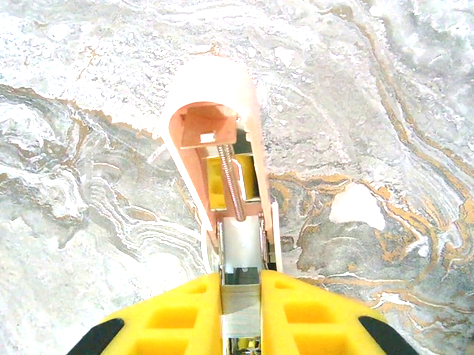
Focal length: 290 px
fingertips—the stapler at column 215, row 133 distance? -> Close to 0.053 meters.
